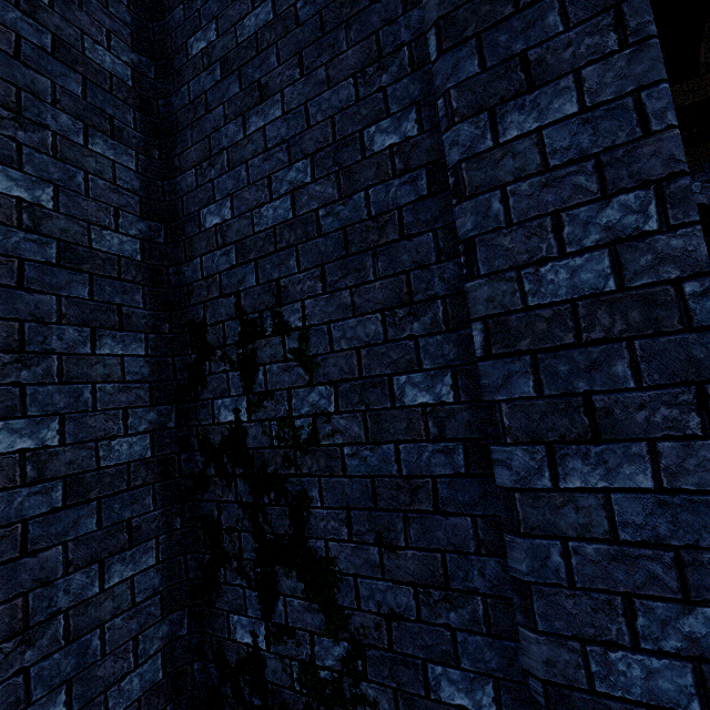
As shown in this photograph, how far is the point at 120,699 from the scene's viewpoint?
230 centimetres

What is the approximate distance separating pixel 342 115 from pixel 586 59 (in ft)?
4.56

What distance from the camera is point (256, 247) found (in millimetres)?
2609

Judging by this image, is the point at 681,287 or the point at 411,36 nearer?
the point at 681,287

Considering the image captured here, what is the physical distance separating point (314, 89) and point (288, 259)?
45.8 inches

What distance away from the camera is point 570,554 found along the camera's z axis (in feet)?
4.57

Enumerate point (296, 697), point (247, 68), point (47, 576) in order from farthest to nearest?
point (247, 68) → point (296, 697) → point (47, 576)

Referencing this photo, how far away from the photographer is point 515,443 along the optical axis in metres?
1.50

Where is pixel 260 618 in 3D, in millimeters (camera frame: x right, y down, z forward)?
(-656, 1824, 2457)

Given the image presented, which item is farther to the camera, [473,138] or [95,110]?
[95,110]

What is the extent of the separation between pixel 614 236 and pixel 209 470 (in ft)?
9.42

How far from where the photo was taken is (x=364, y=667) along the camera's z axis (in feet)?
6.84

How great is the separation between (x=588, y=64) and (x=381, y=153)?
1076 mm

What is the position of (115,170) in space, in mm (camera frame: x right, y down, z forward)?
(-1890, -1460, 2807)

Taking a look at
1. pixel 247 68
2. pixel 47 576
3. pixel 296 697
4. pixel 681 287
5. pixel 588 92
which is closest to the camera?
pixel 681 287

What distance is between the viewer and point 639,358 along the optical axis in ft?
4.32

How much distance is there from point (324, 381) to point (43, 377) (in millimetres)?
1734

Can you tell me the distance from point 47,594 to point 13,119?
2.92 meters

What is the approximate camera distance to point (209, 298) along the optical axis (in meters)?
2.82

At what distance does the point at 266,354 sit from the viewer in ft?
8.29

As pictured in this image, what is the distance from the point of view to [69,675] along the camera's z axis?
6.86 feet

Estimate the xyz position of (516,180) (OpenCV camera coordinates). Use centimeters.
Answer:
(70, -76, 154)
